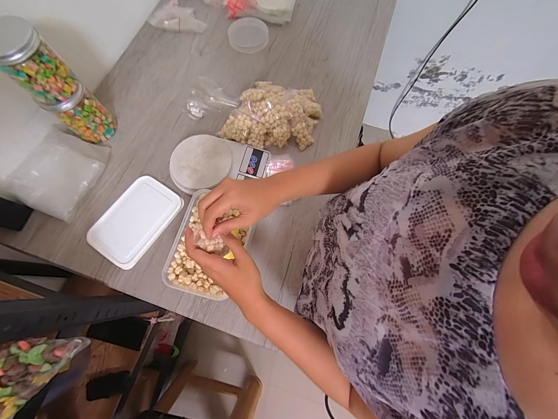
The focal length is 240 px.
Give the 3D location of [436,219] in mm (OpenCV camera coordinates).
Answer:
(136, 8, 211)

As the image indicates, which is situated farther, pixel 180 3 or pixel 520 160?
pixel 180 3

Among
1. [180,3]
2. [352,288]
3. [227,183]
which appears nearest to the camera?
[352,288]

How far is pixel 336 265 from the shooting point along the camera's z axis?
0.967ft

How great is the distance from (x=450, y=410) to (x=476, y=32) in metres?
1.134

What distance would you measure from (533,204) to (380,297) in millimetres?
132

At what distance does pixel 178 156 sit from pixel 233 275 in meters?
0.349

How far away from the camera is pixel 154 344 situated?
101.2 cm

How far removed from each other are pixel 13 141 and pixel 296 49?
2.298 feet

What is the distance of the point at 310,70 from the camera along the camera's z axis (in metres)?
0.672

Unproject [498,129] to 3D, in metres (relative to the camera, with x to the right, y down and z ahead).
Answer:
(0.178, -0.065, 0.198)

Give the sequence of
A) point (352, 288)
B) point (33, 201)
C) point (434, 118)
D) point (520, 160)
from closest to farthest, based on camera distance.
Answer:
point (520, 160), point (352, 288), point (33, 201), point (434, 118)

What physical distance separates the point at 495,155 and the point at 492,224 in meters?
0.058

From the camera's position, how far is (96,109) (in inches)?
21.49

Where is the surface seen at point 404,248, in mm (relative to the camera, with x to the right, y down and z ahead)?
(116, 36, 225)

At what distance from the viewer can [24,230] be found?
53.6 centimetres

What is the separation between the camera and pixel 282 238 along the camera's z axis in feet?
1.730

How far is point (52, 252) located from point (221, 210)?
1.552ft

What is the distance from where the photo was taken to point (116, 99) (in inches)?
25.49

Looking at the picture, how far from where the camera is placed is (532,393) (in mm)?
147

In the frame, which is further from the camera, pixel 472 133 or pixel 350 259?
pixel 350 259

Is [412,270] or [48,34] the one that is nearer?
[412,270]

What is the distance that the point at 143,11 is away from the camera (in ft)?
2.490
